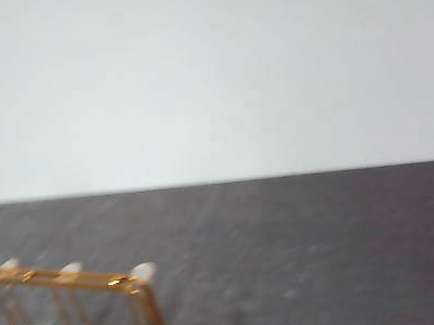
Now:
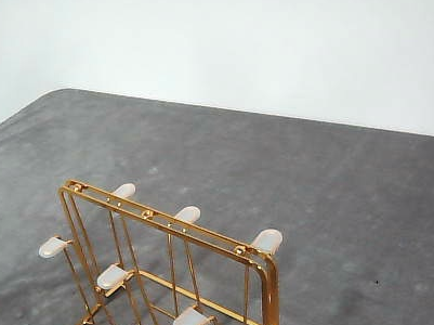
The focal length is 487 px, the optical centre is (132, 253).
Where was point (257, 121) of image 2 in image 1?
[126, 197]
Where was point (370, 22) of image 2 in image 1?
[192, 97]
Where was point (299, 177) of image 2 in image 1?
[171, 232]
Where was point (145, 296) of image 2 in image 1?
out of view
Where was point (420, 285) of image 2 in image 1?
[289, 292]
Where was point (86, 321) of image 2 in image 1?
out of view
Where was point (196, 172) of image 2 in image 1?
[81, 249]
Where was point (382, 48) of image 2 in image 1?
[207, 116]
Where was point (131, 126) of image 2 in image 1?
[13, 224]
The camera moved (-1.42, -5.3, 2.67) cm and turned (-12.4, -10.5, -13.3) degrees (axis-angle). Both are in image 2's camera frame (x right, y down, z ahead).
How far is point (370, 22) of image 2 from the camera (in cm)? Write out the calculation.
In image 1: (192, 97)
Lens distortion: small
Corrected for the turn = (192, 97) rotated by (12.4, 10.5, 13.3) degrees = (350, -8)
Parallax in y = -8 - 22 = -30 px
Pixels from centre = -8 - 253 = -261 px
Depth = (focal length * move down - pixels from centre * move ahead) / parallax = (487 * (-5.3) - (-261) * 2.67) / (-30) = (-2581.1 - (-696.87)) / (-30) = -1884.23 / (-30) = 62.8 cm
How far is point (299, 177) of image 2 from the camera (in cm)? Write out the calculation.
In image 1: (171, 232)
Lens distortion: small
Corrected for the turn = (171, 232) rotated by (12.4, 10.5, 13.3) degrees = (282, 143)
Parallax in y = 143 - 177 = -34 px
Pixels from centre = 143 - 253 = -110 px
Depth = (focal length * move down - pixels from centre * move ahead) / parallax = (487 * (-5.3) - (-110) * 2.67) / (-34) = (-2581.1 - (-293.7)) / (-34) = -2287.4 / (-34) = 67.3 cm
